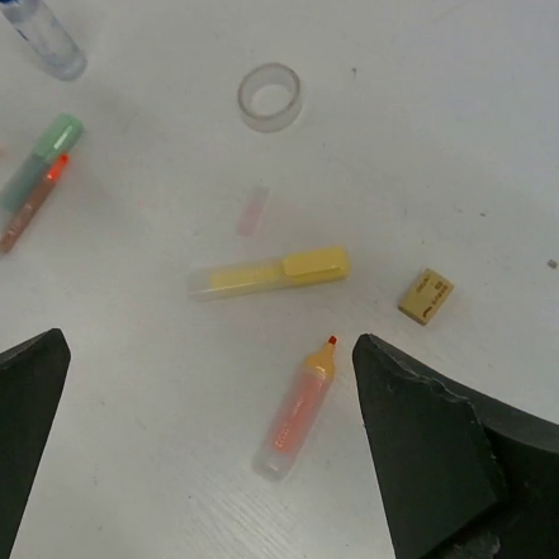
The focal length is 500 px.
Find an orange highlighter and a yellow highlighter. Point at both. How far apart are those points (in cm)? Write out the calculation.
Orange highlighter: pixel (299, 403), depth ≈ 33.7 cm
Yellow highlighter: pixel (268, 274), depth ≈ 36.0 cm
Gap across the image ≈ 9.1 cm
Depth gap = 36.0 - 33.7 = 2.3 cm
Straight-line distance = sqrt(gap across the image^2 + depth gap^2) = sqrt(9.1^2 + 2.3^2) = 9.4 cm
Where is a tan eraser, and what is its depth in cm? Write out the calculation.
Pixel: (426, 297)
Opposite edges: (409, 317), (440, 275)
Span in pixels = sqrt((440 - 409)^2 + (317 - 275)^2) = 52 px
Actual span ≈ 3.5 cm
Depth = focal length * actual span / span in pixels = 500 * 3.5 / 52 = 33.7 cm
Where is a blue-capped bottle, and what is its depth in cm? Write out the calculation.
Pixel: (33, 22)
Opposite edges: (20, 35), (51, 11)
Span in pixels = sqrt((51 - 20)^2 + (35 - 11)^2) = 39 px
Actual span ≈ 3.2 cm
Depth = focal length * actual span / span in pixels = 500 * 3.2 / 39 = 41.0 cm
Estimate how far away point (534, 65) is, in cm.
36.4
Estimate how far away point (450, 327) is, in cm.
33.8
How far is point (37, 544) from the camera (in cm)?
36.9
